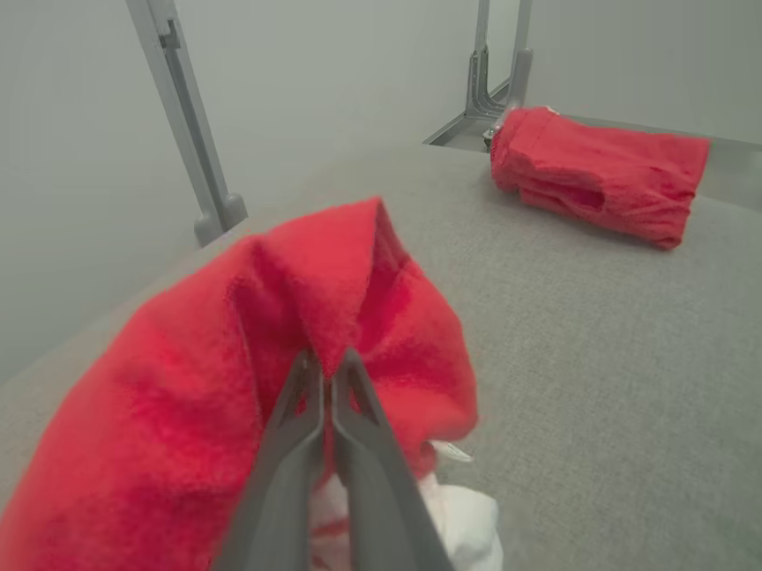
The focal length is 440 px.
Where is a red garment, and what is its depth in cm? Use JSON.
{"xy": [607, 175], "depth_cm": 29.8}
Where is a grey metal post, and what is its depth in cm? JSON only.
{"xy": [207, 178], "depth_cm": 69.5}
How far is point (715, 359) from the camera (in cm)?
24.9
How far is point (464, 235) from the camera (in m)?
0.353
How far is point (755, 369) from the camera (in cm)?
24.4
